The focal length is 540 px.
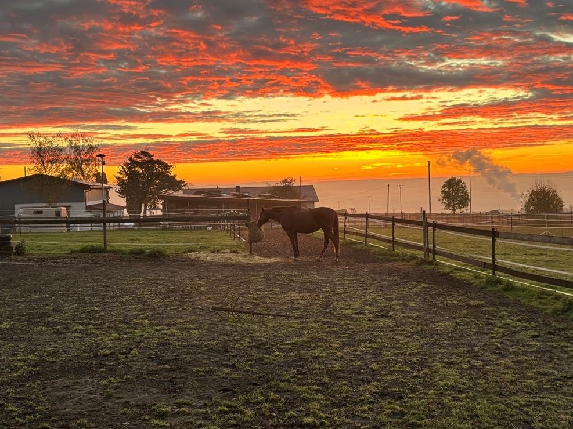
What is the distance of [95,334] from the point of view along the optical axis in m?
7.24

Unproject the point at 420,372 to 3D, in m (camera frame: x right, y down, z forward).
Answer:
(1.37, 1.61, 5.48)

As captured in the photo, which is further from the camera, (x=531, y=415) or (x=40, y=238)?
(x=40, y=238)

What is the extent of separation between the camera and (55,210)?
138ft

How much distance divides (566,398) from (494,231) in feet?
21.7

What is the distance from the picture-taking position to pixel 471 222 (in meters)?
43.5

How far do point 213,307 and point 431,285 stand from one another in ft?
15.5

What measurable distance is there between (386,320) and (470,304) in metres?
2.06

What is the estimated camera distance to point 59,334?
732 centimetres

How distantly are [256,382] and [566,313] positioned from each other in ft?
17.6

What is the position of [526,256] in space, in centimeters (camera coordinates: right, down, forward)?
(766, 135, 1714)

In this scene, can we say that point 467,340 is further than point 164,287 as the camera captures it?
No

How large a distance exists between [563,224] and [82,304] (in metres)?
38.1

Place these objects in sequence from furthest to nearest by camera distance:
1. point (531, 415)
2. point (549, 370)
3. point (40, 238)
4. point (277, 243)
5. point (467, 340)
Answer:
point (40, 238), point (277, 243), point (467, 340), point (549, 370), point (531, 415)

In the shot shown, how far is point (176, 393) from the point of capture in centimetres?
502

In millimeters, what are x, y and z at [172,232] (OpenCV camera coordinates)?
(-7850, 1225, 37080)

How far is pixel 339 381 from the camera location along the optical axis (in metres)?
5.25

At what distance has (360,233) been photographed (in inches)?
877

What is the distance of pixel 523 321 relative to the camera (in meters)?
7.77

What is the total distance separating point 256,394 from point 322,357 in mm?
1299

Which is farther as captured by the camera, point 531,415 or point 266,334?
point 266,334

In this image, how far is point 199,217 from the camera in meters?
19.2

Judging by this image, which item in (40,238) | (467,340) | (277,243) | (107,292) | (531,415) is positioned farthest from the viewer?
(40,238)
